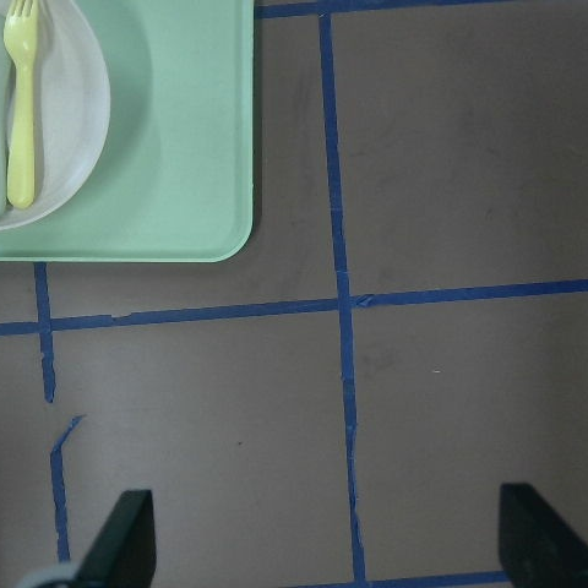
- The gripper tips — how far from the yellow fork? In millimetres, please.
- roughly 433 millimetres
